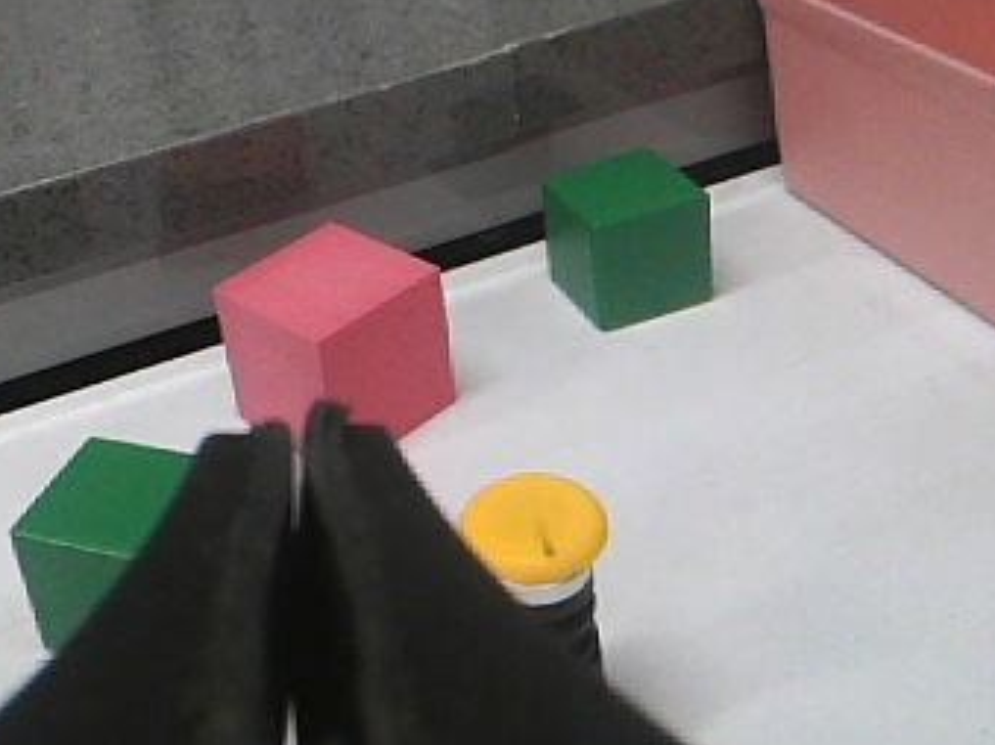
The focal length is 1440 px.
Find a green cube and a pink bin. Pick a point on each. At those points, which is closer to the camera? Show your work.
Green cube: pixel (626, 224), depth ~ 54.1 cm
Pink bin: pixel (978, 27), depth ~ 61.6 cm
Compare the depths: 54.1 < 61.6
Closer: green cube
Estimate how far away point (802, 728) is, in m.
0.390
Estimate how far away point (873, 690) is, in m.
0.397
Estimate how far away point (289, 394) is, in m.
0.512
